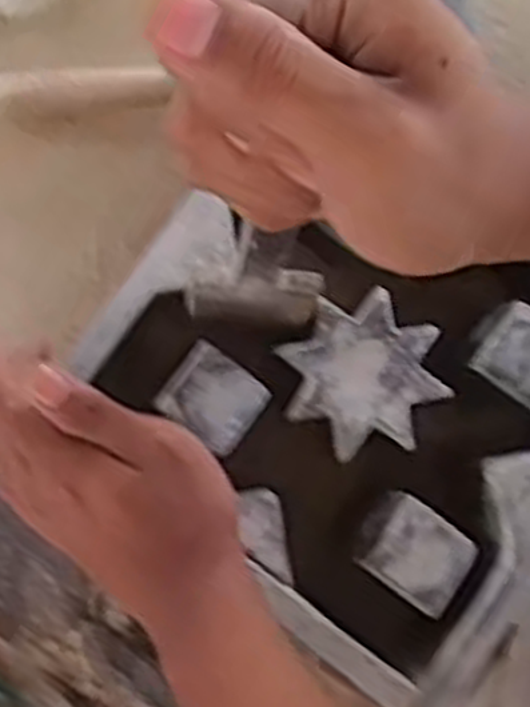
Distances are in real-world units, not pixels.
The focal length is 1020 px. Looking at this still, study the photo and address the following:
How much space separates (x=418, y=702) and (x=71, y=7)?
1.438 feet

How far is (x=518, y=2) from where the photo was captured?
0.638 metres

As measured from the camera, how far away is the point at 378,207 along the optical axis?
235 mm

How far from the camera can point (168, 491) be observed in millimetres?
432

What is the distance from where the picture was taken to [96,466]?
0.430m

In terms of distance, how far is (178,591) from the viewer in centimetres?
43.8

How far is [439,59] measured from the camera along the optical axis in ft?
0.752

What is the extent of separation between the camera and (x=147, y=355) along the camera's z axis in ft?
1.798

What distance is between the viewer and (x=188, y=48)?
0.724ft

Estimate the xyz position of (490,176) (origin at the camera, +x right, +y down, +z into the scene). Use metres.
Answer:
(0.054, -0.043, 0.246)

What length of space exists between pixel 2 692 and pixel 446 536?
271 millimetres

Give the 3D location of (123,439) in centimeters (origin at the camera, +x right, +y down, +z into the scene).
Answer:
(-5.9, 3.5, 43.0)

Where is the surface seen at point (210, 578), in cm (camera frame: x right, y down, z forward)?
(-2.3, 9.0, 43.3)

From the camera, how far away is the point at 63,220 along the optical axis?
0.612 metres

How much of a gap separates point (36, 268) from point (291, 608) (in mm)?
259
